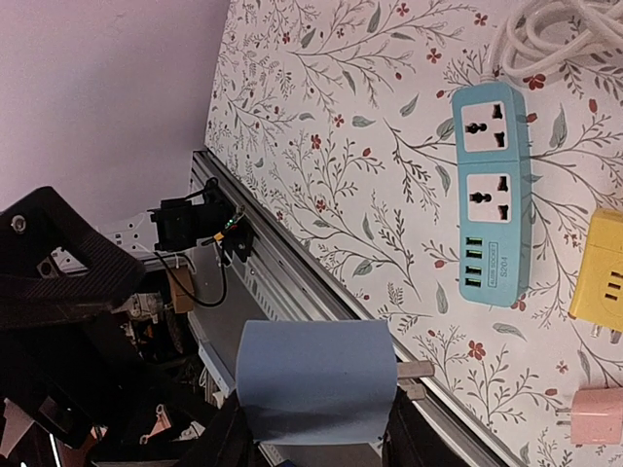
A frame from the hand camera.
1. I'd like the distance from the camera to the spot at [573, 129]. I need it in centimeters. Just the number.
17.4
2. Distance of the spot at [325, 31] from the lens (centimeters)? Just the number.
34.5
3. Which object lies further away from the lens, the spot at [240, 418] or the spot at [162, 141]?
spot at [162, 141]
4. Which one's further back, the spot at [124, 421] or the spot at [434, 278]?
spot at [434, 278]
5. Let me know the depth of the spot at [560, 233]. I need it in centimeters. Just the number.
19.3
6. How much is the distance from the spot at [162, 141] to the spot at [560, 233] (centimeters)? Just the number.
71.3
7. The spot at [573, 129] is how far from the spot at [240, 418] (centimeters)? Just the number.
25.2
